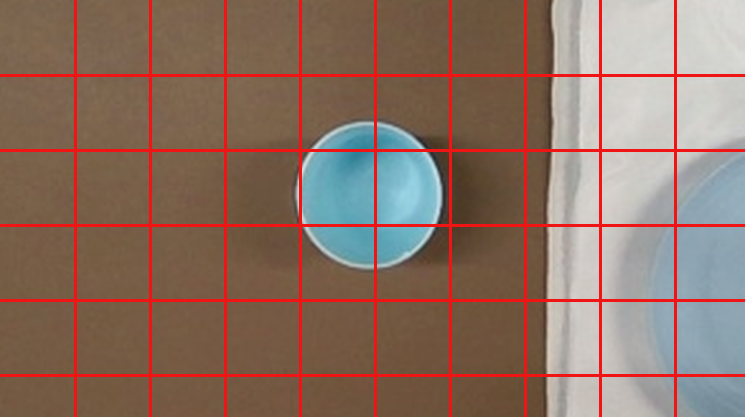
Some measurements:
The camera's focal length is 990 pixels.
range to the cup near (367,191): 590 millimeters
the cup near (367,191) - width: 83 millimeters
